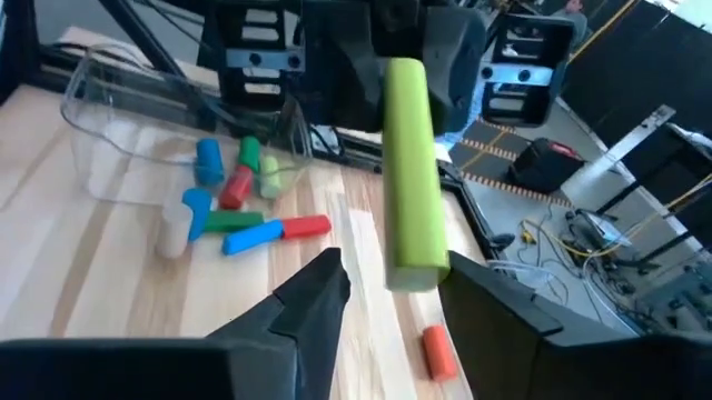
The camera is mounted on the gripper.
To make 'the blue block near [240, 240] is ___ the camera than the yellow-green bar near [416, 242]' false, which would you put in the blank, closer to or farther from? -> closer to
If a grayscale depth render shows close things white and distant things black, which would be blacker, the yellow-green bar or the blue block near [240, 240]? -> the blue block
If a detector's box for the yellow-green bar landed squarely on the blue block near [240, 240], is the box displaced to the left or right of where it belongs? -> left
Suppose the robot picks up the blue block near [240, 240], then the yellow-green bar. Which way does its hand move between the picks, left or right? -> right
